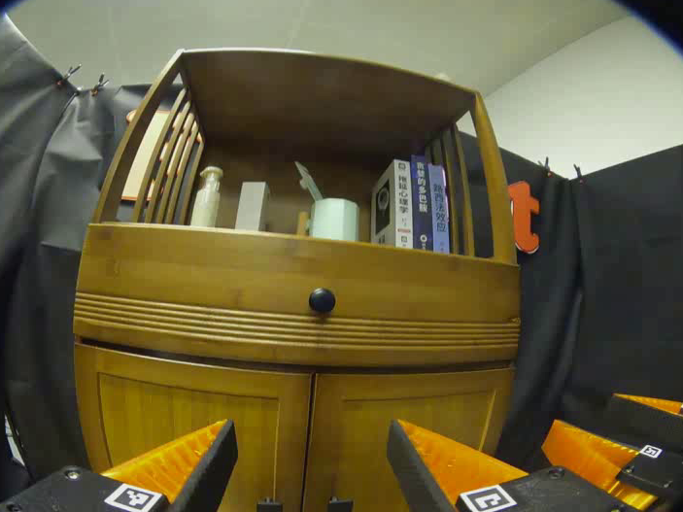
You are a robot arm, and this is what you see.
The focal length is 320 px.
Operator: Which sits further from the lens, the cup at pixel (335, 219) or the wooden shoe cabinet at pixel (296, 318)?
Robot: It would be the cup.
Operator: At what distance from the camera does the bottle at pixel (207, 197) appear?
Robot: Approximately 50.3 cm.
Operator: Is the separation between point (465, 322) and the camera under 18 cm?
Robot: no
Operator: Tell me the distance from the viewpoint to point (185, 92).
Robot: Approximately 46.4 cm.
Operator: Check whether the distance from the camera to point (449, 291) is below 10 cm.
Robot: no
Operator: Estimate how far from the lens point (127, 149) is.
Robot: The depth is 31.9 cm.
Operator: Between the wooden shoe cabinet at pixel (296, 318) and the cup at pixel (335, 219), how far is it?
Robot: The distance is about 23.0 cm.
